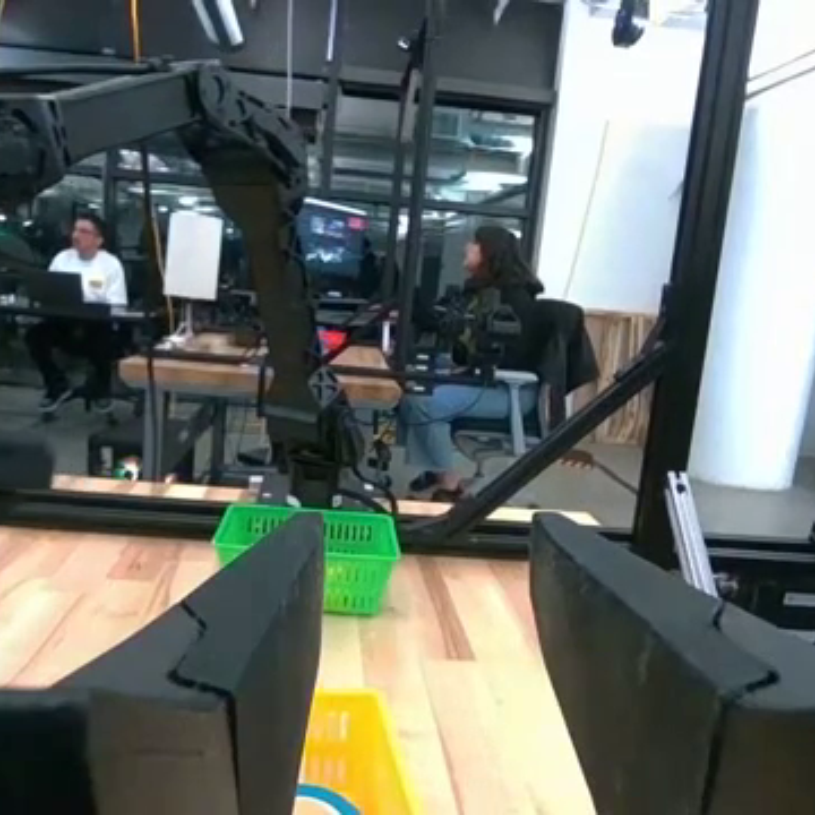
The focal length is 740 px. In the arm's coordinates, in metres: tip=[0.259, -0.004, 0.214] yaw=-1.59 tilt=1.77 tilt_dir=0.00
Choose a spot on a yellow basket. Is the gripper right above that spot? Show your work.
Yellow basket: at (352, 757)
Spot straight below the gripper: below the picture
Error right in the picture ≈ 0.000 m
Error up in the picture ≈ 0.252 m
Picture right, in the arm's axes = (cos(yaw), sin(yaw)) = (cos(-1.59), sin(-1.59)) = (-0.019, -1.000)
Picture up, in the arm's axes = (-sin(yaw), cos(yaw)) = (1.000, -0.019)
Move = error right · picture right + error up · picture up = 0.000 · (-0.019, -1.000) + 0.252 · (1.000, -0.019) = (0.252, -0.005) m
Goal = tip + move = (0.259, -0.004) + (0.252, -0.005) = (0.511, -0.009) m
Length of the move = √(0.252² + (-0.005)²) = 0.252 m
Lined up (within 0.02 m)? 0.252 ≥ 0.02, so no
